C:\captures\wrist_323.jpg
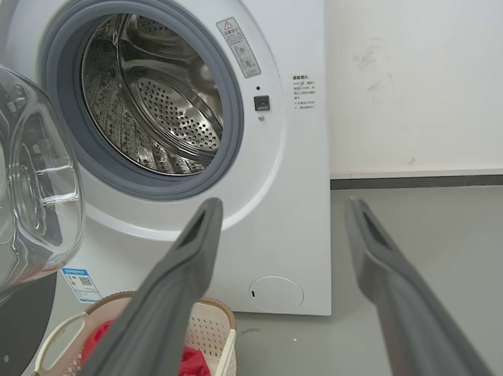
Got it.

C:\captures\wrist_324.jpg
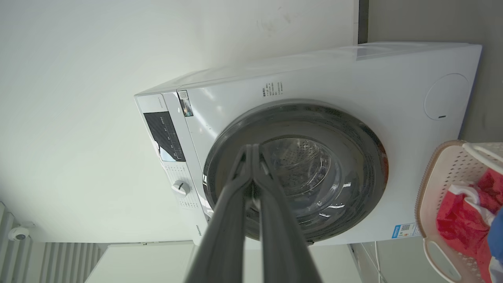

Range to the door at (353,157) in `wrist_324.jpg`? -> 46.6 cm
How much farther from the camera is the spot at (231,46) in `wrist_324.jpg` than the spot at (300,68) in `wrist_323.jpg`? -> 54.5 cm
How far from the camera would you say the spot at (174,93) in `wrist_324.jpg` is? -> 46.4 cm
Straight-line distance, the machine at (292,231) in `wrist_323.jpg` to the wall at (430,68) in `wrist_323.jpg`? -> 72.4 cm
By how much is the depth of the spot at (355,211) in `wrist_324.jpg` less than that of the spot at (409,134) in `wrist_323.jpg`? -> 44.3 cm
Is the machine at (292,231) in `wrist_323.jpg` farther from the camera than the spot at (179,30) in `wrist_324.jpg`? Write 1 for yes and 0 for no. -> 0
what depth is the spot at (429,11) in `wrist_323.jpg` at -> 81.4 cm
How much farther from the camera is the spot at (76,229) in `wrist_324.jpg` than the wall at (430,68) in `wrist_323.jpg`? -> 70.0 cm
